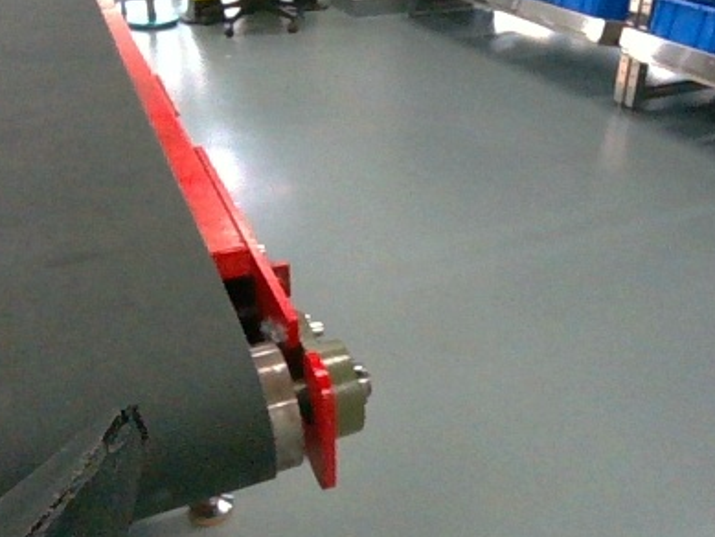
(1) What's the z-distance of the spot at (138, 319) from the camera? [centimeters]
Solution: 50.0 cm
(2) How big is the depth gap between the spot at (146, 227) and the spot at (96, 387)? [centimeters]
Solution: 16.7 cm
(3) From where this photo was taken, how far away is the spot at (210, 411)? [centimeters]
Solution: 44.6 cm
(4) So how far away from us is the spot at (28, 359) in this picture? [centimeters]
Solution: 46.5 cm
(5) Looking at this photo, would you say the spot at (129, 45) is nearer to the camera than the spot at (94, 188)? Answer yes or no.
Solution: no
